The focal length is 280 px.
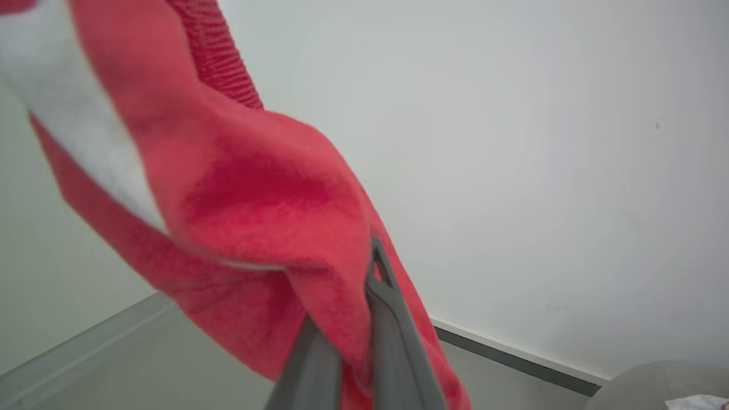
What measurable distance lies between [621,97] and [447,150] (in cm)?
29.7

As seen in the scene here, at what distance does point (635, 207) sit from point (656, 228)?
53mm

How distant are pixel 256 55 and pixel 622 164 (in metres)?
0.877

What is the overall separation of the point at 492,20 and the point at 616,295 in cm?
58.2

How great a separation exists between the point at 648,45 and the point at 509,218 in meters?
0.352

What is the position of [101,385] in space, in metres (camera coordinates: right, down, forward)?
(-0.626, 0.381, 0.628)

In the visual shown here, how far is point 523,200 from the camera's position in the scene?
0.565 meters

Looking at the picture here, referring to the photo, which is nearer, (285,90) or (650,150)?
(650,150)

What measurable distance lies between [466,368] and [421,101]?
0.636 metres

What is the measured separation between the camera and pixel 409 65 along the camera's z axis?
582mm

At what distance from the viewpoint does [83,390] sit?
0.615 m

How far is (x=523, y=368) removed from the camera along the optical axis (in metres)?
0.677

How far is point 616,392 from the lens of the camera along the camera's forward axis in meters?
0.380

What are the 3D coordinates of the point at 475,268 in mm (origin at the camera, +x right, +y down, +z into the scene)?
(267, 101, 668)

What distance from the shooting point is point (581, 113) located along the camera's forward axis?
47.0 centimetres

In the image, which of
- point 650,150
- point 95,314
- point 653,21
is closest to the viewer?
point 653,21

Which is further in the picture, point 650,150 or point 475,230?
point 475,230

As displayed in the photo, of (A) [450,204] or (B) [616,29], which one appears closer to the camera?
(B) [616,29]

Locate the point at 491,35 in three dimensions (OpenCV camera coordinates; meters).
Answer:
(0.230, -0.346, 0.495)

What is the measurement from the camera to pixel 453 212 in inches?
25.42

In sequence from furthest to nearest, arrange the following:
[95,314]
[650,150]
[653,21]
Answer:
[95,314] > [650,150] > [653,21]

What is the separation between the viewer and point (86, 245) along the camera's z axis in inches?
23.43

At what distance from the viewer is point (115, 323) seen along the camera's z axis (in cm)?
67.6
